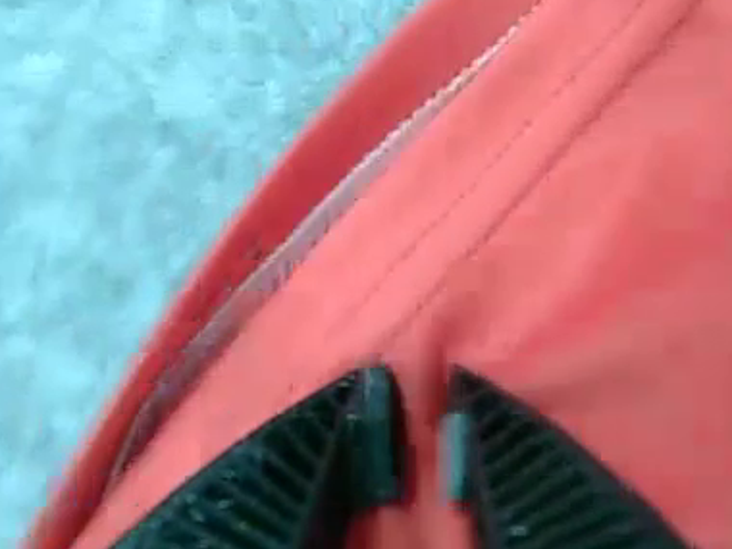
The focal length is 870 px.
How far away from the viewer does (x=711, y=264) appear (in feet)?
0.46

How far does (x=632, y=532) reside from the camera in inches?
3.70

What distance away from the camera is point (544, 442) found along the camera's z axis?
0.11m

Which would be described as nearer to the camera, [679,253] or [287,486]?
[287,486]

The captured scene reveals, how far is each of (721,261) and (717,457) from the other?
31 millimetres

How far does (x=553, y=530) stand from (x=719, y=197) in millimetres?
72

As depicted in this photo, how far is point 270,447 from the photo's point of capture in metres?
0.11

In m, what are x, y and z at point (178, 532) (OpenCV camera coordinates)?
(-0.020, 0.028, 0.098)

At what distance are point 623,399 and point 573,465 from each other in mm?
35

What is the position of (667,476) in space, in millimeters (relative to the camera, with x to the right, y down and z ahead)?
(48, 32, 137)

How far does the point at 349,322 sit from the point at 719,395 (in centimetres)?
6.0

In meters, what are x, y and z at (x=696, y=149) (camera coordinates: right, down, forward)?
(0.055, -0.021, 0.142)

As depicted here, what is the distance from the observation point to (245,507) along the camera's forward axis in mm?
102

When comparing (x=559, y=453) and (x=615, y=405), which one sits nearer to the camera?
(x=559, y=453)

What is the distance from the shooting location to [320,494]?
0.11 meters

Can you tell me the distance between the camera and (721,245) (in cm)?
14.0

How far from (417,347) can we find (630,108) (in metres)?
0.05

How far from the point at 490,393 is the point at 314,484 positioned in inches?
1.16

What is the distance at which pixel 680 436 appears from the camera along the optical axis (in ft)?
0.45

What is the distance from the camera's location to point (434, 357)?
13.6 cm
